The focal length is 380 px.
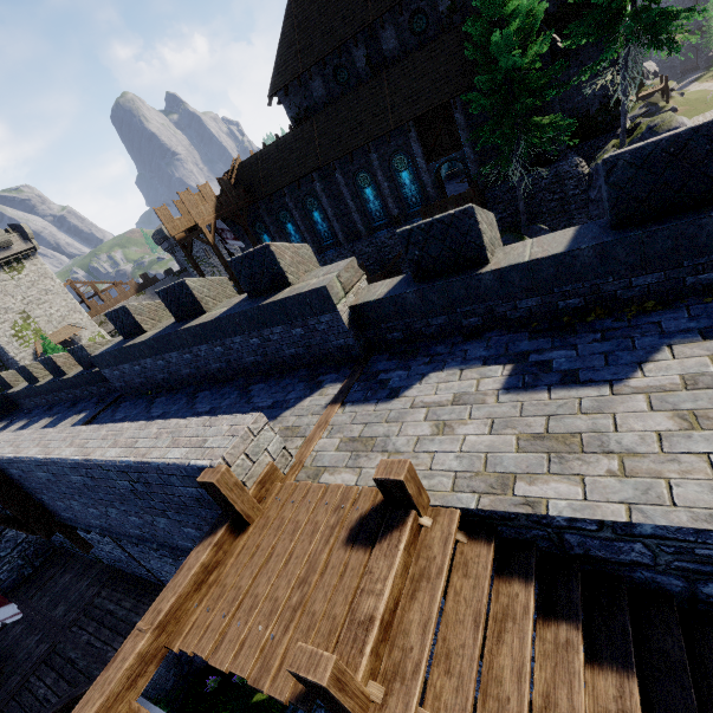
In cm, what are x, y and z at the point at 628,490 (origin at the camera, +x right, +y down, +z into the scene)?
(236, 116, 326)

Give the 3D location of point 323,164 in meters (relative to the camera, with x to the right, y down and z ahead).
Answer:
(-2.38, -13.83, 27.22)

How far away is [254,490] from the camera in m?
4.95

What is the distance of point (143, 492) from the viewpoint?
6.27 metres

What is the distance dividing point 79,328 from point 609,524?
59.6 meters

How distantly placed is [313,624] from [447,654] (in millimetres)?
1138

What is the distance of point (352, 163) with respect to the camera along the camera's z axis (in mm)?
26896

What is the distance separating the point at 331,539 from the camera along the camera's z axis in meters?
4.00

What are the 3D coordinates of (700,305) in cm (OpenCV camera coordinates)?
(437, -65, 475)

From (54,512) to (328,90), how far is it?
1174 inches

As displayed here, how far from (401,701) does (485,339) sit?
4.79 metres

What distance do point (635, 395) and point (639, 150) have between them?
9.81 feet

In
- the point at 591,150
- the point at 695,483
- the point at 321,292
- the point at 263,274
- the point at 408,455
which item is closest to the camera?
the point at 695,483

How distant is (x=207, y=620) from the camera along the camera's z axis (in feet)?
12.6

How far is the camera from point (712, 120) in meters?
4.16

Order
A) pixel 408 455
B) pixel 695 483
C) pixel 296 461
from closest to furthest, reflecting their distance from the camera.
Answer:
pixel 695 483 < pixel 408 455 < pixel 296 461

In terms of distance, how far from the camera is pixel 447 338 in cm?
683

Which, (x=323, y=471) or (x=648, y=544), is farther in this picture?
(x=323, y=471)

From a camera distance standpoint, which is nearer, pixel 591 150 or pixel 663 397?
pixel 663 397

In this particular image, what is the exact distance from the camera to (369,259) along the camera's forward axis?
30057 mm

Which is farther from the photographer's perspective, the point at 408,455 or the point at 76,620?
the point at 76,620

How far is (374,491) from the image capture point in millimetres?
4303

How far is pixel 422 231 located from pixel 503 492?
4.20 meters
